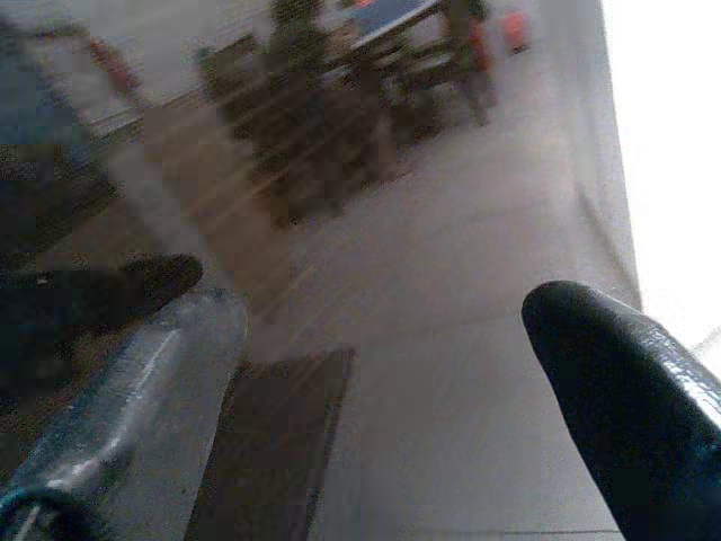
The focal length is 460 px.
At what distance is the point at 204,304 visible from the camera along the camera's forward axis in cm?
8.7

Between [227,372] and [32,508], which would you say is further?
[227,372]

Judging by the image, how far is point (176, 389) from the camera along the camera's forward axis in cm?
6.8

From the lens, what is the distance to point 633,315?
77 millimetres

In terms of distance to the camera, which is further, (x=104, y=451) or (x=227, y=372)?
(x=227, y=372)

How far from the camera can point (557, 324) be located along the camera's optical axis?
8.9cm

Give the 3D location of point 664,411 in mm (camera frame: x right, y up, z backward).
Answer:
(41, -20, -61)

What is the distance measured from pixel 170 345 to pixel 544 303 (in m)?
0.072

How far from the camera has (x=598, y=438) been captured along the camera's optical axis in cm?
7.5

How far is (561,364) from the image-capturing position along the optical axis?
3.43 inches

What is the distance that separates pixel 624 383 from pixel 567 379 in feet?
0.058

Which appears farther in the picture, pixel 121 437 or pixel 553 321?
pixel 553 321

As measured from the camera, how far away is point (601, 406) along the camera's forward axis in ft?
0.241

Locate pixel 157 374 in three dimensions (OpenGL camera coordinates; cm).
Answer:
(-3.0, -1.6, -6.6)

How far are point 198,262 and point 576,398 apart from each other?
34.3 centimetres

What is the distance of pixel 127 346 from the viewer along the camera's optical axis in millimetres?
70

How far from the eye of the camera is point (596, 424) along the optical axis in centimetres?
7.6

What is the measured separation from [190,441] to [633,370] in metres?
0.069

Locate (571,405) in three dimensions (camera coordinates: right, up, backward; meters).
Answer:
(0.039, -0.026, -0.084)
